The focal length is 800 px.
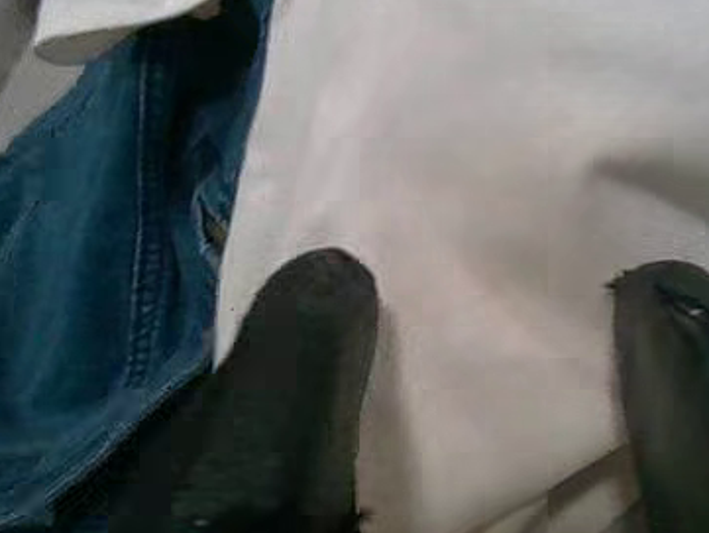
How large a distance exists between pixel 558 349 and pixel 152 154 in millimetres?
201

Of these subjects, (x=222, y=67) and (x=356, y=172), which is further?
(x=222, y=67)

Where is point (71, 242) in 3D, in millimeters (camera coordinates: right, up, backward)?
(-93, 8, -271)

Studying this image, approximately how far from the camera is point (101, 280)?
0.265 m

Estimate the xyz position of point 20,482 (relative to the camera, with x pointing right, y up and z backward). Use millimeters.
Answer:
(-96, -63, -243)

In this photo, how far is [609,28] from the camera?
10.0 cm

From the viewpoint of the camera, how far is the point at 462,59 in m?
0.112

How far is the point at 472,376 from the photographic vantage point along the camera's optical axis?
10.8 centimetres

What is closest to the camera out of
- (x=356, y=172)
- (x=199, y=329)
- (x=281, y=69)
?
(x=356, y=172)

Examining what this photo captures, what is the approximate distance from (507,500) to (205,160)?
0.199 m

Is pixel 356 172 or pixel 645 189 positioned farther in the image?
pixel 356 172

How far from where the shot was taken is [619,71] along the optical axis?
9.8 centimetres

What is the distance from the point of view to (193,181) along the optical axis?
273mm

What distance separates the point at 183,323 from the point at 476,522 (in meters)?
0.164

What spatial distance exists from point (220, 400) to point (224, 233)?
16.2cm

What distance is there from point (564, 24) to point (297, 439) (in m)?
0.067

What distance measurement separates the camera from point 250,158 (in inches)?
6.58

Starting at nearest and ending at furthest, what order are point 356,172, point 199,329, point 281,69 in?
1. point 356,172
2. point 281,69
3. point 199,329

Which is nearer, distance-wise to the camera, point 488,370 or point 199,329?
point 488,370

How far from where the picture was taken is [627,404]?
0.099m

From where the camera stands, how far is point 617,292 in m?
0.100

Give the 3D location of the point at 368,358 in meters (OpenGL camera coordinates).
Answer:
(0.002, -0.012, -0.101)

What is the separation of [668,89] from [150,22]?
203mm
